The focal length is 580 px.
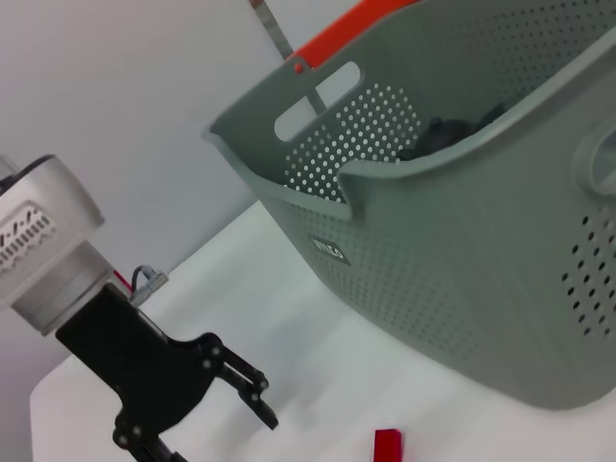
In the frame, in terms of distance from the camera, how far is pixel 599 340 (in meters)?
0.314

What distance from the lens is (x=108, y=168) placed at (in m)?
0.787

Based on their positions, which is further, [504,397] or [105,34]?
[105,34]

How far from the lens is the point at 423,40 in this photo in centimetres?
58.6

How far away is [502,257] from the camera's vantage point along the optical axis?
27.0 centimetres

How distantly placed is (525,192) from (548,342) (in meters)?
0.093

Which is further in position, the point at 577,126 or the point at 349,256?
the point at 349,256

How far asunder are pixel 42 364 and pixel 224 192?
0.351 metres

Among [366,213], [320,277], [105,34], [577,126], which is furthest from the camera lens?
[105,34]

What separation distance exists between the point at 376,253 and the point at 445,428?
0.415 feet

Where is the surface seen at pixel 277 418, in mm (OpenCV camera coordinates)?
(-29, 148, 473)

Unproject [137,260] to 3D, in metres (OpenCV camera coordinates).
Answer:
(-0.253, 0.037, 0.839)

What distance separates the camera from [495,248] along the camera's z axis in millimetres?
266

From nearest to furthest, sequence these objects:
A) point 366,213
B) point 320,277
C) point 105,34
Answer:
point 366,213, point 320,277, point 105,34

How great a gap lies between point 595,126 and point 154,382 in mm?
280

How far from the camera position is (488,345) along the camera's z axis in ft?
1.039

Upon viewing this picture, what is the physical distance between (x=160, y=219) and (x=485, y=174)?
0.661 m

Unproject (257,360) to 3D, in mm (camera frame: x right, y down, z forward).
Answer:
(-53, 119, 551)

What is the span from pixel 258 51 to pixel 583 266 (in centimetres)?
64.2

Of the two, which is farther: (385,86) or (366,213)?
(385,86)

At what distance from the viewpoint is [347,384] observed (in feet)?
1.502

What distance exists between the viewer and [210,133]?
506 millimetres

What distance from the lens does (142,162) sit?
80.4cm
